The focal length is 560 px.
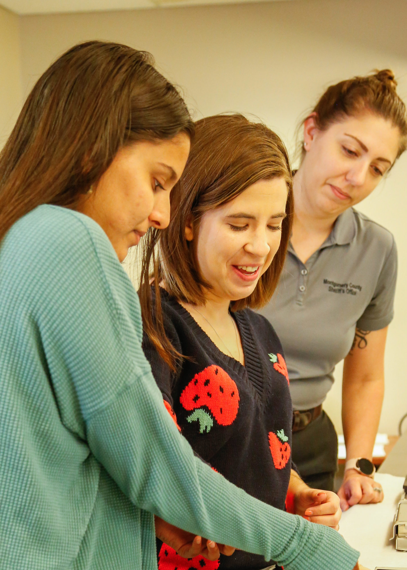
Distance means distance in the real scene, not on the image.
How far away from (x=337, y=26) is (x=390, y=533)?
2564 mm

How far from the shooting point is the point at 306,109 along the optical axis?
2.79 m

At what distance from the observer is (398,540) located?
1.09m

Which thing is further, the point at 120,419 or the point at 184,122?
the point at 184,122

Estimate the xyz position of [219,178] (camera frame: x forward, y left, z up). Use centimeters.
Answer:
(97, -3, 19)

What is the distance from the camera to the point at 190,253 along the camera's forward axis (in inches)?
40.6

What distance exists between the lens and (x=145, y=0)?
9.27ft

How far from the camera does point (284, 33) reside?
2.94 meters

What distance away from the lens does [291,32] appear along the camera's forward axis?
9.63 ft

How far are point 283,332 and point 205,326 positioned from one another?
0.62 metres

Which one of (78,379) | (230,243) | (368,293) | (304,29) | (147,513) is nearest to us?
(78,379)

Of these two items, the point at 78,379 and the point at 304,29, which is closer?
the point at 78,379

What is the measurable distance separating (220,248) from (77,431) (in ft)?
1.59

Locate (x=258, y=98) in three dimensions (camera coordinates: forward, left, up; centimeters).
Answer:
(305, -30, 102)

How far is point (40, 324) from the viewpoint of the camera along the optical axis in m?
0.53

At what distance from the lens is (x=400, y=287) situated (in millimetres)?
3031

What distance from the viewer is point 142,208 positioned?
26.0 inches

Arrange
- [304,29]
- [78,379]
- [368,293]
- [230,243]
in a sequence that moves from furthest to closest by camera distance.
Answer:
[304,29] → [368,293] → [230,243] → [78,379]

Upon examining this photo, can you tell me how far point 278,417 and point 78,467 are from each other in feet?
1.71

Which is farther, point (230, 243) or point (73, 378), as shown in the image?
point (230, 243)

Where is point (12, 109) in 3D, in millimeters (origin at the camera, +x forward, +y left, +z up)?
(3059, 1047, 964)

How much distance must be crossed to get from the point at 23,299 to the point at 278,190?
23.2 inches

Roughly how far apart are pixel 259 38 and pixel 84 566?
9.50 feet
